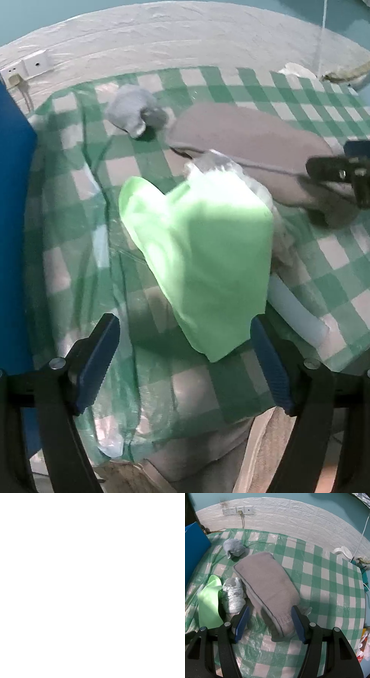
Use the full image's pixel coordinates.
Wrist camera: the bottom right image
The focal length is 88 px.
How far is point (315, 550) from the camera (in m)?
0.233
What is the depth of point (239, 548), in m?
0.206
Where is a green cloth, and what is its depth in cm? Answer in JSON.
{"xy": [209, 601], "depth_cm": 13.1}
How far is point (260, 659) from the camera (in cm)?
13.5
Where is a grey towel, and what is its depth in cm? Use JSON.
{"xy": [267, 584], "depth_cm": 17.0}
